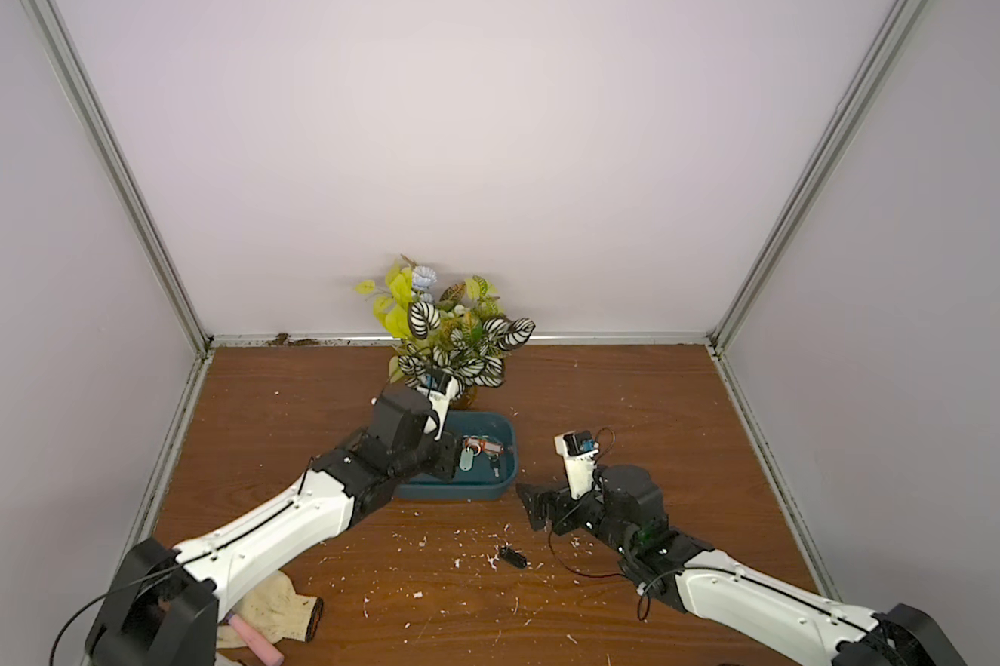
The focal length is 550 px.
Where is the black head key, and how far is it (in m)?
(509, 555), 0.909 m
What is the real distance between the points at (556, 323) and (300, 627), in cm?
81.3
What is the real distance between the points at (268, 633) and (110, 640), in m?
0.419
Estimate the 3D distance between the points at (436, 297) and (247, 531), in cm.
62.2
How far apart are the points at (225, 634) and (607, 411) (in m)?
0.803
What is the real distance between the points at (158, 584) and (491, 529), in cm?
60.0
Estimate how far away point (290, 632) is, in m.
0.833
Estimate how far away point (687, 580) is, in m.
0.594
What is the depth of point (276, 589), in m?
0.879
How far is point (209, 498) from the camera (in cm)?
100.3
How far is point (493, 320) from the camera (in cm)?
93.2
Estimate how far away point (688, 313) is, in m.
1.221
